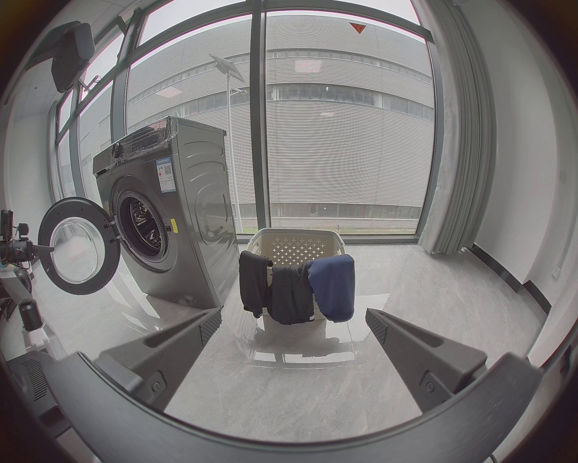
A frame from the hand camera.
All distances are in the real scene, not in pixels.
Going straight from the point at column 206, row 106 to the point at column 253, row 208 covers 904 millimeters.
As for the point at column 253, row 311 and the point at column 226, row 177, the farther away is the point at column 226, row 177.
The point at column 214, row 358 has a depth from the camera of 485 millimeters.
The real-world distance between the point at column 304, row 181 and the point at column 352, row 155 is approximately 425 millimeters.
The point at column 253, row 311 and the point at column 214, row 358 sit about 277 millimeters from each other.
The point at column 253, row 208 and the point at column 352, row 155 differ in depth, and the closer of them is the point at column 352, row 155.
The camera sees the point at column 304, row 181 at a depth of 1180 millimeters.
